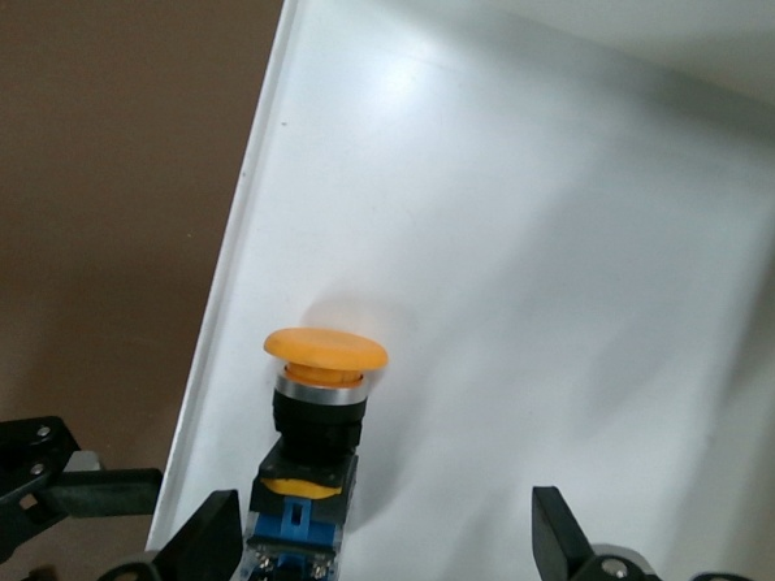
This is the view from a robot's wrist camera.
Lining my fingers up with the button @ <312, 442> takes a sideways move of 4.0 cm to the left.
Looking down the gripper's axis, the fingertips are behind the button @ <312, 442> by 7.9 cm.
